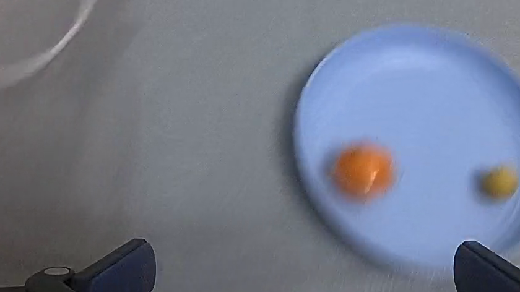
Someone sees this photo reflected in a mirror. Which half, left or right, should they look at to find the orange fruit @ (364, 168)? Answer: left
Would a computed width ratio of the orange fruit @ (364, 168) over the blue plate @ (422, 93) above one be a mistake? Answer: yes
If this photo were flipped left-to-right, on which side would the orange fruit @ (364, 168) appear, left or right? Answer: left
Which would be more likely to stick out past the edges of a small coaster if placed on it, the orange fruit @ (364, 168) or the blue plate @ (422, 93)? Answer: the blue plate
